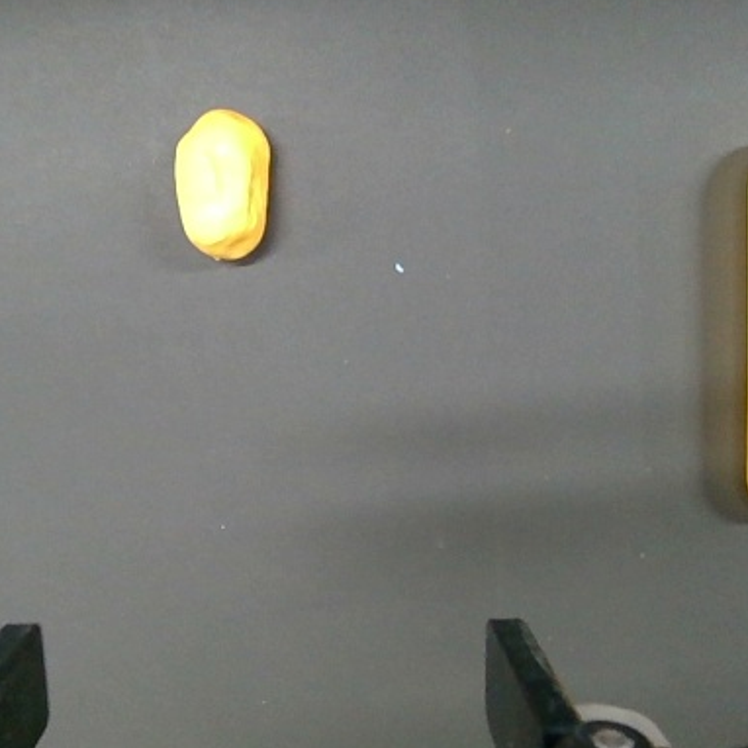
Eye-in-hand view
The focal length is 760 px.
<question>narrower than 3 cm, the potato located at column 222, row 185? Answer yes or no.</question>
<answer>No</answer>
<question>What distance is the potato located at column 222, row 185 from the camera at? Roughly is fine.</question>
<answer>Roughly 47 cm.</answer>
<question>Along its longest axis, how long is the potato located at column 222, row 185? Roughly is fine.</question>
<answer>Approximately 9 cm.</answer>
